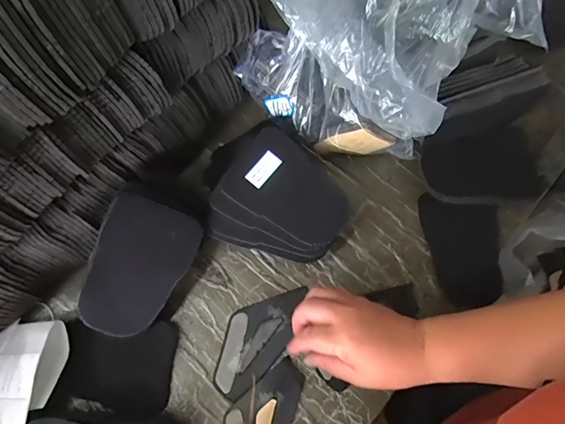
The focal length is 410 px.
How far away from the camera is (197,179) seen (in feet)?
1.644

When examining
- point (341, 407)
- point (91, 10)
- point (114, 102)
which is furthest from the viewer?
point (341, 407)

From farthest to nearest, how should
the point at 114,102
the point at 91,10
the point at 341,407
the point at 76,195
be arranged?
the point at 341,407, the point at 76,195, the point at 114,102, the point at 91,10

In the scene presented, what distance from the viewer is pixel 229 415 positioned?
0.433 metres

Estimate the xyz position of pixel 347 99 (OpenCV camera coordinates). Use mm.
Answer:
(66, -114, 414)

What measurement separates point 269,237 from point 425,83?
0.225 meters

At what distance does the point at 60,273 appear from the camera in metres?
0.451

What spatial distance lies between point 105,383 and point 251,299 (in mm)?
176

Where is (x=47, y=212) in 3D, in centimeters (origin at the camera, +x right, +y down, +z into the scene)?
(-22.4, 0.0, 38.8)

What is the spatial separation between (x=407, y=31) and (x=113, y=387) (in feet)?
1.501

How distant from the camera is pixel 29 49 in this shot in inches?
10.58

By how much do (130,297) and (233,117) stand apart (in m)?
0.252

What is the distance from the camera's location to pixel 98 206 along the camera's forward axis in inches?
16.52

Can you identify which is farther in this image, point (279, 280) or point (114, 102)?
point (279, 280)

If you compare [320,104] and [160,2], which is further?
[320,104]

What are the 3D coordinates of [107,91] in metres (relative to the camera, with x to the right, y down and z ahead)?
(-0.149, -0.103, 0.347)

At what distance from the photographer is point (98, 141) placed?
1.195ft

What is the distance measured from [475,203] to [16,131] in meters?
0.478

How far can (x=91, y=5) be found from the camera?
0.289 meters

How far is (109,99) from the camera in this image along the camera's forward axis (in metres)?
0.350

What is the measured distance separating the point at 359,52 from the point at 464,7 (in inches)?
6.73

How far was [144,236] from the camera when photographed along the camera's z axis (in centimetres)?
42.2

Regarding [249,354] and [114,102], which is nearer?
[114,102]
